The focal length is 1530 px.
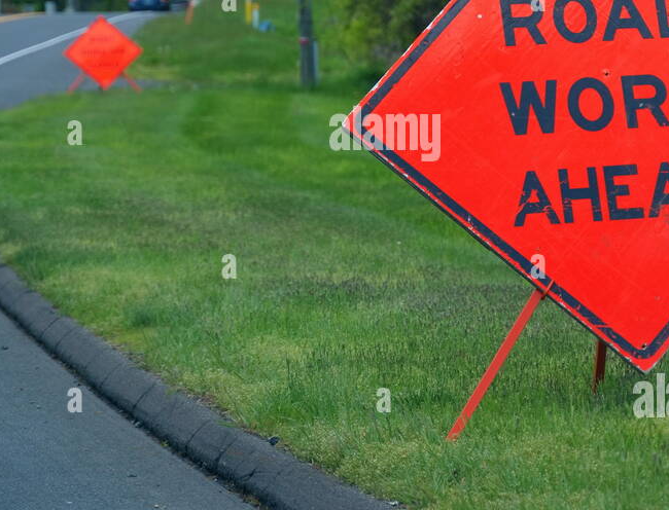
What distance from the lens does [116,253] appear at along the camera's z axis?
40.8 feet

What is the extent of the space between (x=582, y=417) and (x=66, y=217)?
8.16m

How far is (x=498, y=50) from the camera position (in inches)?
285

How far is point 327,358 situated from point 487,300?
204cm

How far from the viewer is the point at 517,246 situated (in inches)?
284

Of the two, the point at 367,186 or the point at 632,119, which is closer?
the point at 632,119

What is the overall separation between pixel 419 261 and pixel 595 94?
4.82 meters

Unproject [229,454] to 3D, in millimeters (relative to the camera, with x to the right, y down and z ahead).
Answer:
(-495, 940, 7281)

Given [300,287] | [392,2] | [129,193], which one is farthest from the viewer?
[392,2]

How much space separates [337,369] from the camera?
8285mm

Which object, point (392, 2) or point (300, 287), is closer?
point (300, 287)

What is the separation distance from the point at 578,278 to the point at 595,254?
14 centimetres

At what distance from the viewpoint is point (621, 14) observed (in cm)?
729

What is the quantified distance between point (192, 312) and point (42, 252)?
293 centimetres

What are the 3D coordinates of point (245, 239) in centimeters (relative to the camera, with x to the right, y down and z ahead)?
(-76, -14, 1306)

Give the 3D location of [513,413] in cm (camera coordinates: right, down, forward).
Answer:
(85, 76, 732)

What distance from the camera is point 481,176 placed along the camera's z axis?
722 centimetres

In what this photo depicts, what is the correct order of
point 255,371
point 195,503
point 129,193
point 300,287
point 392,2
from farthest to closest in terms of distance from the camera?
point 392,2
point 129,193
point 300,287
point 255,371
point 195,503

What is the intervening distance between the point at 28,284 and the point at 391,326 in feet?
11.3

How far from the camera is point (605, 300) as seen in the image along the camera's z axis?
727 centimetres

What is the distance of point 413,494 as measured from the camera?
624 centimetres

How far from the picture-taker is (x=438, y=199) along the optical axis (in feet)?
23.6

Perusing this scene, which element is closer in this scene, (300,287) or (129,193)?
(300,287)
